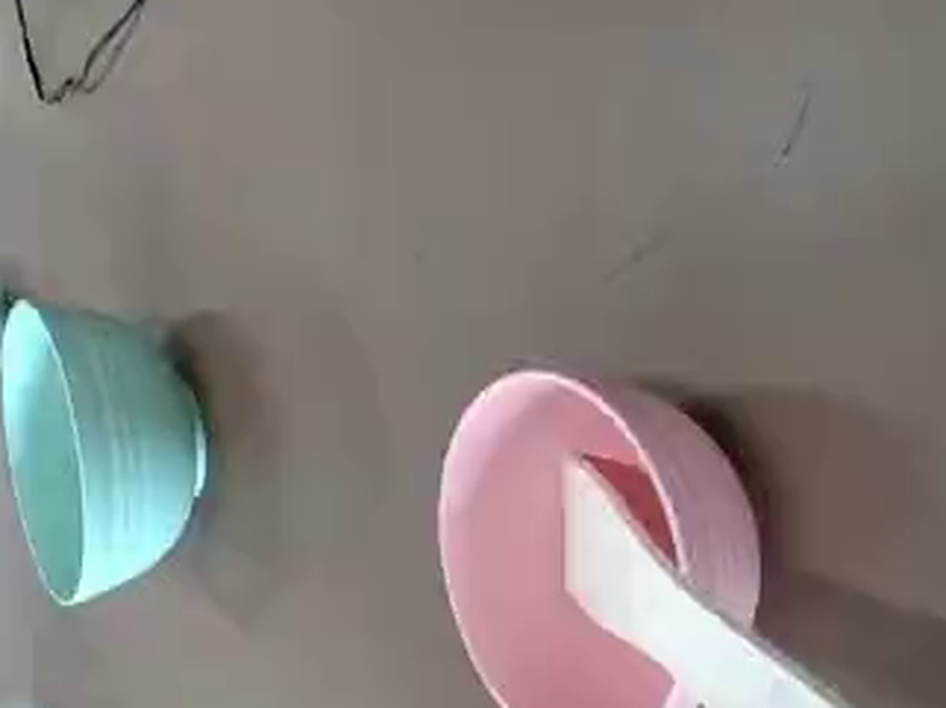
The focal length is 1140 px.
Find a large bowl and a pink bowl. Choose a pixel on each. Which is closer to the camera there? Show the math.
Large bowl: at (104, 421), depth ≈ 66.0 cm
Pink bowl: at (574, 685), depth ≈ 37.6 cm
Comparison: 37.6 < 66.0
Answer: pink bowl
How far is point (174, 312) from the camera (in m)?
0.764
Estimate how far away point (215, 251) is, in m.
0.685
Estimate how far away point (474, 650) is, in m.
0.392
